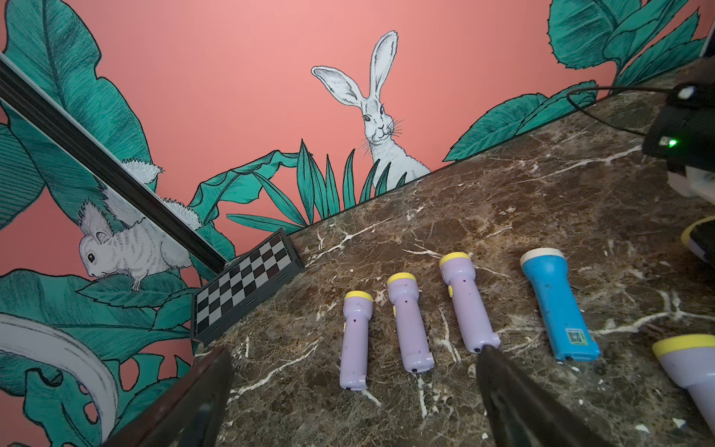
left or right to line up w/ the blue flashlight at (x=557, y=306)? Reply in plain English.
Pretty sure it's right.

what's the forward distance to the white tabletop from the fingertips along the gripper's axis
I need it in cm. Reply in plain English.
This photo doesn't show any white tabletop.

